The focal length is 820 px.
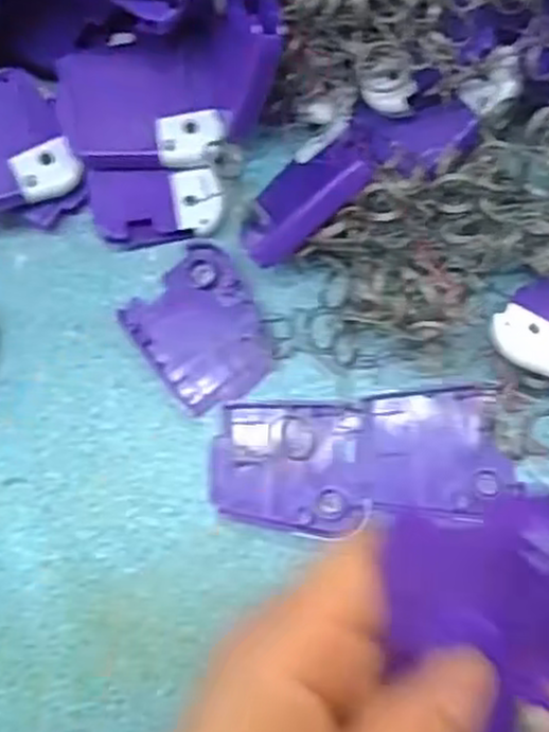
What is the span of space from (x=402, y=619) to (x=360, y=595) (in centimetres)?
1.3

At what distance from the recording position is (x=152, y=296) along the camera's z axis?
0.346 metres

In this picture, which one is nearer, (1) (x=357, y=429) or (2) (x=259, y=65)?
(2) (x=259, y=65)

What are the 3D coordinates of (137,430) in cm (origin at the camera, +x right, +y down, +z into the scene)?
(-5.6, 2.6, 34.1)

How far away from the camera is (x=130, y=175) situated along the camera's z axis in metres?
0.333

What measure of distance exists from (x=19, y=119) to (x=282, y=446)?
16.8 centimetres

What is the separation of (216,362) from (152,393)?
2.9 cm

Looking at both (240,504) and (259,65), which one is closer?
(259,65)

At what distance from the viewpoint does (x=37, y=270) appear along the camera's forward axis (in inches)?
14.09

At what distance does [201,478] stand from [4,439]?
85mm

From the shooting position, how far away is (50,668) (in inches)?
13.11

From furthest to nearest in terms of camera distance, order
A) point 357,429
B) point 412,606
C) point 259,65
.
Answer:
point 357,429, point 259,65, point 412,606

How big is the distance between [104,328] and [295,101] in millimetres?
123

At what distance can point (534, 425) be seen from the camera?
1.037 feet

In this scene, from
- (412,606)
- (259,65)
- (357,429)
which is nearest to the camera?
(412,606)

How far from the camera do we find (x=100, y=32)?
1.154ft

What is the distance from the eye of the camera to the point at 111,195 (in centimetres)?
33.4

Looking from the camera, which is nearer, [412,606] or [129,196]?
[412,606]

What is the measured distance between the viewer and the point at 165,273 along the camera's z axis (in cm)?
34.7

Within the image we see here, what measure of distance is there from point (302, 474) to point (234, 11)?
0.582ft

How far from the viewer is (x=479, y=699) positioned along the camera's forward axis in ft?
0.636

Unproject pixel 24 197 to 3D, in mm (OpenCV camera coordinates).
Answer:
(-100, -68, 335)

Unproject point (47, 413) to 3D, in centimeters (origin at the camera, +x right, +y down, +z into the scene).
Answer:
(-9.3, 1.9, 34.8)
